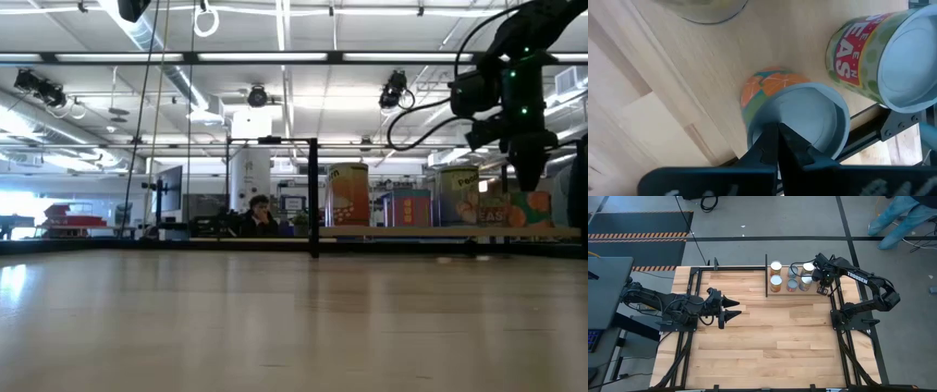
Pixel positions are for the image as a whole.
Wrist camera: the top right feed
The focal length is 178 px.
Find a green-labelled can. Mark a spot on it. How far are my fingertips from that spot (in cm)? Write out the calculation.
Where the fingertips would meet: at (778, 129), depth ~ 10.9 cm
Green-labelled can: at (877, 56), depth ~ 10.2 cm
Ahead = object depth - fingertip depth = 10.2 - 10.9 = -0.7 cm
Right of the fingertips ~ 5.7 cm
Down from the fingertips ~ -4.3 cm
Distance = sqrt(ahead**2 + right**2 + down**2) = sqrt((-0.7)**2 + 5.7**2 + (-4.3)**2) = 7.2 cm
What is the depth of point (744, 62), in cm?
14.9
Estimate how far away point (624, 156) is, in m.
0.200
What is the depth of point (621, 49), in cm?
16.5
